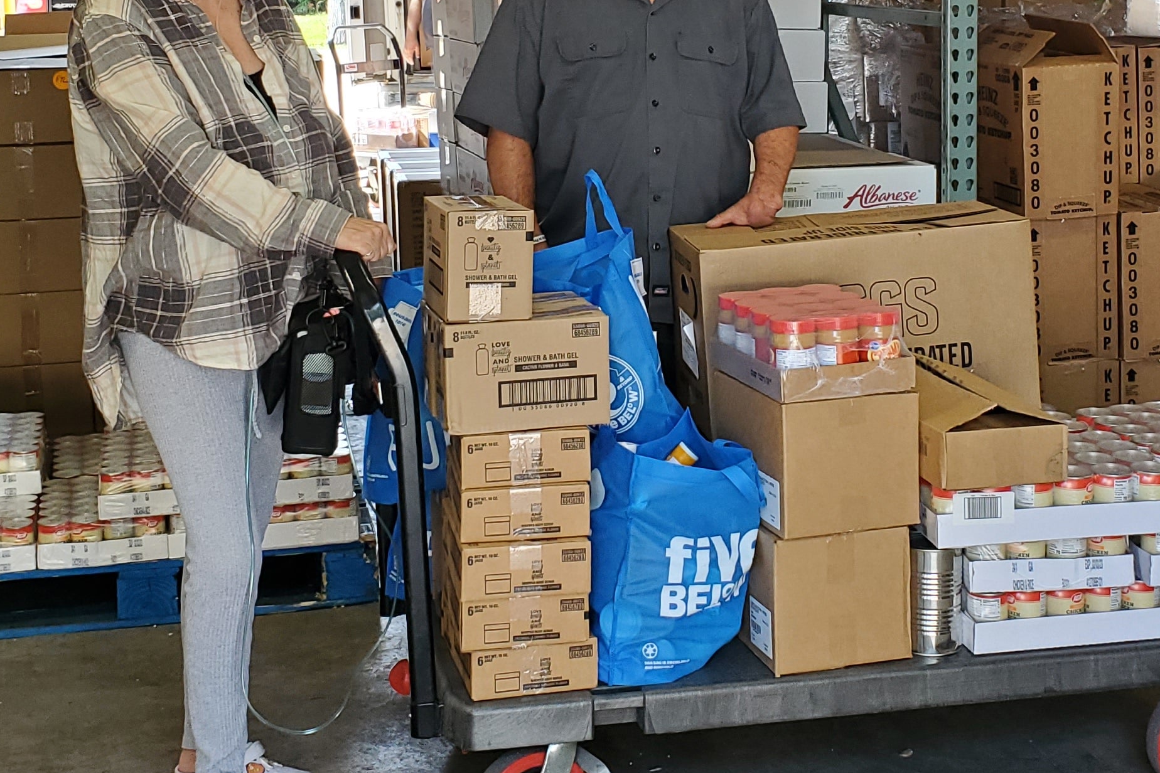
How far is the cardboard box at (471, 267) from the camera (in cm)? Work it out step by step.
Endpoints: (478, 197), (478, 321)
Actual span ≈ 23.8 cm
Apparent span = 321 − 197 = 124 px
Focal length ≈ 1890 px
Distance from the camera = focal length × actual span / apparent span = 1890 × 23.8 / 124 = 362.8 cm
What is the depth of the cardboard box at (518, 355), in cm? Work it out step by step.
Endpoints: (426, 361), (610, 361)
Actual span ≈ 35.5 cm
Apparent span = 610 − 426 = 184 px
Distance from the camera = focal length × actual span / apparent span = 1890 × 35.5 / 184 = 364.6 cm
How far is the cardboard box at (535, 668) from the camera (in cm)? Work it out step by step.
Endpoints: (462, 675), (597, 662)
Actual span ≈ 26.5 cm
Apparent span = √((597 − 462)² + (675 − 662)²) = 136 px
Distance from the camera = focal length × actual span / apparent span = 1890 × 26.5 / 136 = 368.3 cm
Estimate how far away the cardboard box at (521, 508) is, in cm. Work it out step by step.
Endpoints: (442, 518), (590, 507)
Actual span ≈ 29.1 cm
Apparent span = √((590 − 442)² + (518 − 507)²) = 148 px
Distance from the camera = focal length × actual span / apparent span = 1890 × 29.1 / 148 = 371.6 cm
